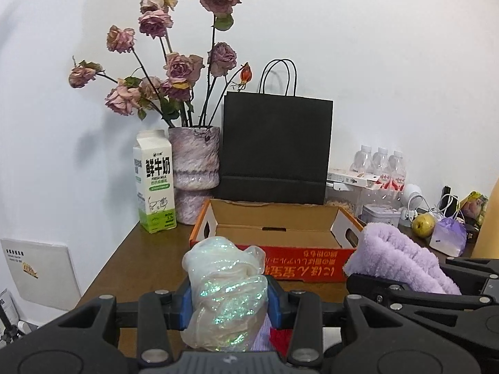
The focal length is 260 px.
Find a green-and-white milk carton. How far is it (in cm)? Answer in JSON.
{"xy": [155, 188], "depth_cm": 56.3}
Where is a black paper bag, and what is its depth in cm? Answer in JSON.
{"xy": [275, 150], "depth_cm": 58.1}
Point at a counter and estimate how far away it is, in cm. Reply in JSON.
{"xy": [122, 264], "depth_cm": 45.9}
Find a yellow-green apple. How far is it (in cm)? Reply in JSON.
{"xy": [424, 224], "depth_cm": 57.1}
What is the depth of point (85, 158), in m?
0.695
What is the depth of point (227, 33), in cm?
56.9
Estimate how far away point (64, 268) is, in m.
0.832
